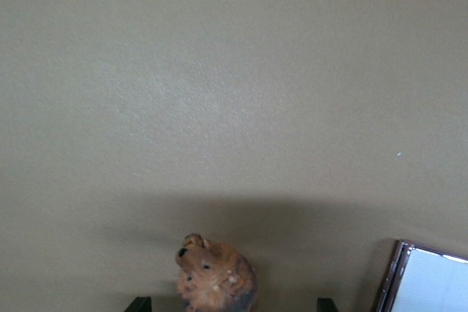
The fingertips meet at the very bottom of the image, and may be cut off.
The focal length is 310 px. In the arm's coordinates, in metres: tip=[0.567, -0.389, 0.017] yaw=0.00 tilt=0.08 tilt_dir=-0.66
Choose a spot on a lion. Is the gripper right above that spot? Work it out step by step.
Lion: at (219, 291)
Spot straight below the gripper: (234, 307)
Offset right in the image ≈ -0.006 m
Offset up in the image ≈ 0.029 m
Image right, in the arm's axes = (cos(yaw), sin(yaw)) = (cos(0.00), sin(0.00)) = (1.000, 0.000)
Image up, in the arm's axes = (-sin(yaw), cos(yaw)) = (0.000, 1.000)
Move = offset right × image right + offset up × image up = -0.006 × (1.000, 0.000) + 0.029 × (0.000, 1.000) = (-0.006, 0.029) m
Goal = tip + move = (0.567, -0.389) + (-0.006, 0.029) = (0.561, -0.360) m
Length of the move = √((-0.006)² + 0.029²) = 0.030 m
Lined up (within 0.02 m)? 0.030 ≥ 0.02, so no
